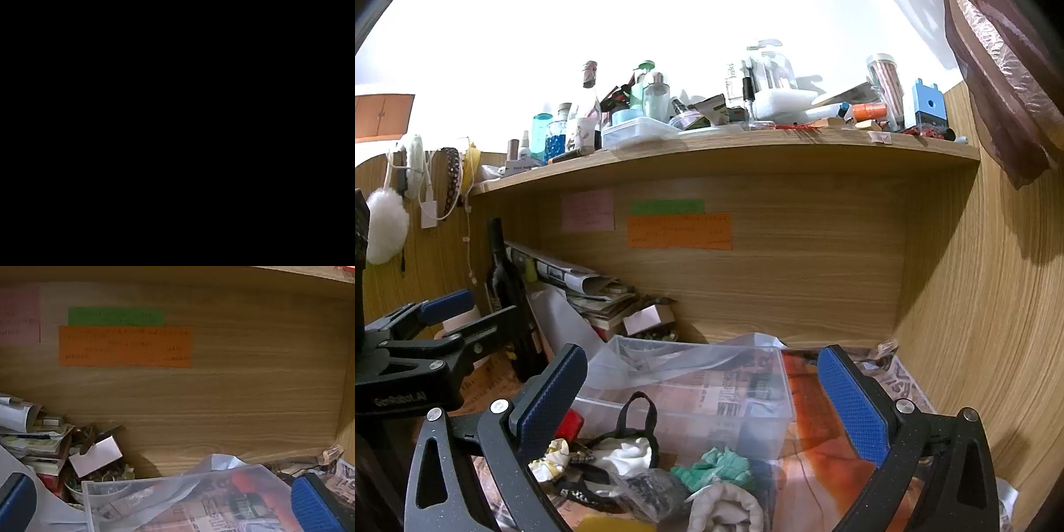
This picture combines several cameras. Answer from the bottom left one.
the green note located at 116,315 depth (cm) = 45
the orange note located at 124,346 physical width (cm) = 6
the orange note located at 124,346 tip-to-tip length (cm) = 21
